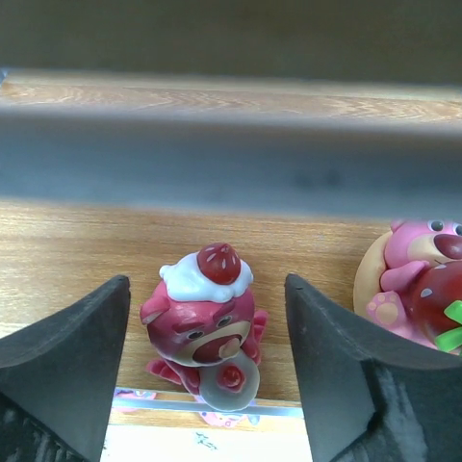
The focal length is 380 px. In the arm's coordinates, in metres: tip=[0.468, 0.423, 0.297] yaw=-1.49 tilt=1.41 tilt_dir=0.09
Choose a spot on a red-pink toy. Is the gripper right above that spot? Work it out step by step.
Red-pink toy: pixel (203, 321)
Going straight down, the gripper lands at: (209, 302)
Error right in the picture ≈ 0.001 m
Error up in the picture ≈ -0.025 m
Picture right, in the arm's axes = (cos(yaw), sin(yaw)) = (cos(-1.49), sin(-1.49)) = (0.081, -0.997)
Picture up, in the arm's axes = (-sin(yaw), cos(yaw)) = (0.997, 0.081)
Move = error right × picture right + error up × picture up = 0.001 × (0.081, -0.997) + (-0.025) × (0.997, 0.081) = (-0.025, -0.003) m
Goal = tip + move = (0.468, 0.423) + (-0.025, -0.003) = (0.443, 0.420) m
Length of the move = √((-0.025)² + (-0.003)²) = 0.025 m
Lined up (within 0.02 m)? 0.025 ≥ 0.02, so no
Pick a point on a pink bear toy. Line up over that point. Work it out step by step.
Pink bear toy: pixel (419, 245)
Going straight down, the gripper lands at: (209, 302)
Error right in the picture ≈ 0.080 m
Error up in the picture ≈ 0.009 m
Picture right, in the arm's axes = (cos(yaw), sin(yaw)) = (cos(-1.49), sin(-1.49)) = (0.081, -0.997)
Picture up, in the arm's axes = (-sin(yaw), cos(yaw)) = (0.997, 0.081)
Move = error right × picture right + error up × picture up = 0.080 × (0.081, -0.997) + 0.009 × (0.997, 0.081) = (0.015, -0.079) m
Goal = tip + move = (0.468, 0.423) + (0.015, -0.079) = (0.483, 0.344) m
Length of the move = √(0.015² + (-0.079)²) = 0.080 m
Already lined up (within 0.02 m)? 0.080 ≥ 0.02, so no
